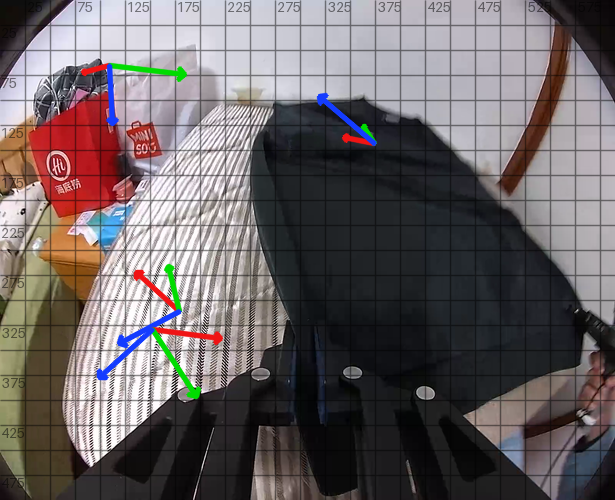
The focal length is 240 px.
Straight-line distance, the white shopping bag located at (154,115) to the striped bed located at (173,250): 40.6 cm.
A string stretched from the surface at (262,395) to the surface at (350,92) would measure 63.2 cm.
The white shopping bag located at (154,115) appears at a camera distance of 35.2 cm.
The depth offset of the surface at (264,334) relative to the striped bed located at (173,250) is -2.6 cm.
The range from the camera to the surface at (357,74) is 42.6 cm.
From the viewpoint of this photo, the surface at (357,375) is 7.6 cm away.
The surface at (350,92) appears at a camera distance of 46.5 cm.
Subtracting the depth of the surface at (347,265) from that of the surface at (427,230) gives 4.8 cm.
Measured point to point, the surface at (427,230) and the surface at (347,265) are 12.1 cm apart.
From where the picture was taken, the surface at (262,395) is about 7.1 cm away.
